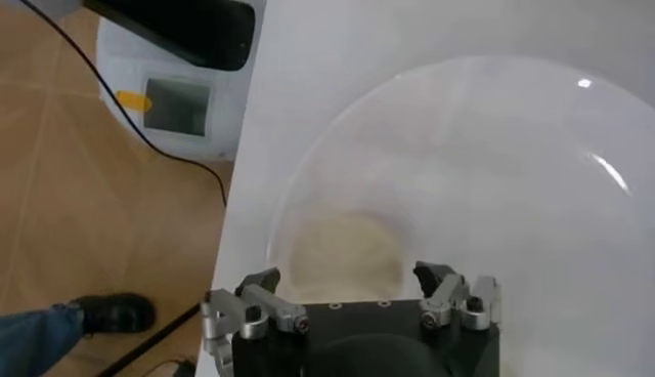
**Between the plate at (480, 143) and pixel (54, 178), what's closest to the camera?**
the plate at (480, 143)

**How far away does pixel (394, 165) sit from the point where this was shot in cm?**
25.0 cm

**How big is the depth gap between pixel (82, 99) and pixel (518, 163) in cm?**
85.4 cm

**Distance of pixel (102, 199) from the lens in cm?**
107.4 cm

**Need depth of pixel (26, 61) from the camera. Report lengths in cm.**
112.5 cm

**What is the distance between the camera and pixel (534, 119) in cm?**
24.2 cm

**Calculate the distance from pixel (394, 165) to the plate at (480, 143). Report lengths in cm.**
6.5 cm

